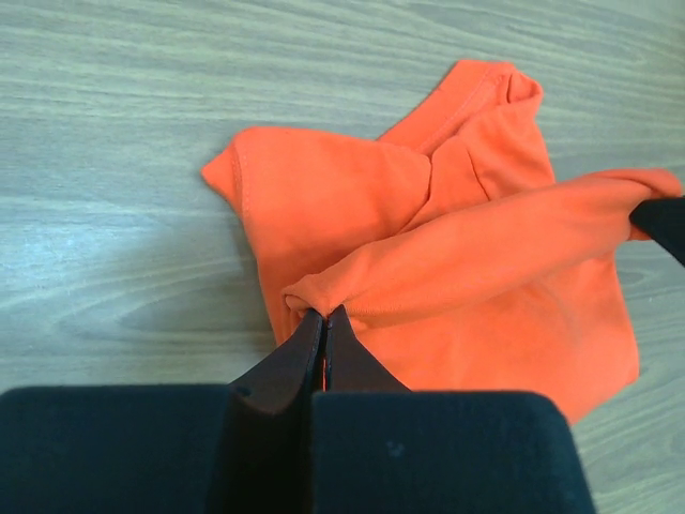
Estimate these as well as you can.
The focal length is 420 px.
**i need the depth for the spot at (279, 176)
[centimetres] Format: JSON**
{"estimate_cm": 19.8}

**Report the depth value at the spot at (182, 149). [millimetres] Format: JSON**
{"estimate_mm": 192}

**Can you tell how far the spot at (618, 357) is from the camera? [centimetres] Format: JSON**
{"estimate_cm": 26.6}

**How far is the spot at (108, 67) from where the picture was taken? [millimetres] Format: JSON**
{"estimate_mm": 180}

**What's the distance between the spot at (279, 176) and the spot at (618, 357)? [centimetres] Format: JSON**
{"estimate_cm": 23.9}

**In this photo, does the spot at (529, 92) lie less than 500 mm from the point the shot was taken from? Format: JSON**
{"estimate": true}

